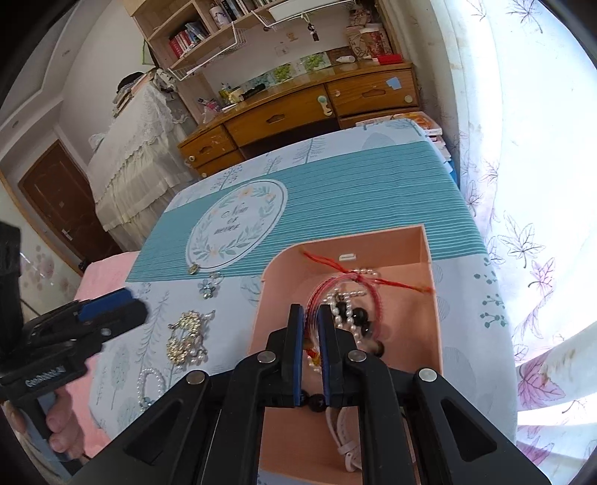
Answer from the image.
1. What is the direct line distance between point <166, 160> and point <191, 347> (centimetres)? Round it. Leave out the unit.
126
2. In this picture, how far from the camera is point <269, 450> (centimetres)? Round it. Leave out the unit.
13
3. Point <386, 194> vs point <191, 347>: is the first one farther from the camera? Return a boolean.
true
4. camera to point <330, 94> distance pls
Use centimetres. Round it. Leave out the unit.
71
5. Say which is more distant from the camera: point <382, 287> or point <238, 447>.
point <382, 287>
